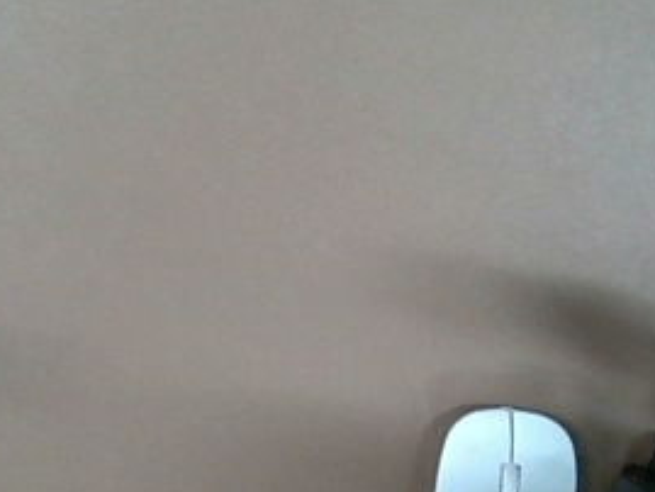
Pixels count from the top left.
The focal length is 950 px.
Question: How far would I have to move to get from the spot at pixel (81, 388) to the spot at pixel (6, 220) in a straight line, in m?
Answer: The spot at pixel (81, 388) and the spot at pixel (6, 220) sit about 0.074 meters from each other.

Question: In this picture, how far from the camera is the spot at pixel (546, 378), in m?
Answer: From where the picture was taken, the spot at pixel (546, 378) is about 0.392 meters away.

Question: Estimate depth: the spot at pixel (422, 45). I need it in m.
Answer: From the viewpoint of this photo, the spot at pixel (422, 45) is 0.372 meters away.

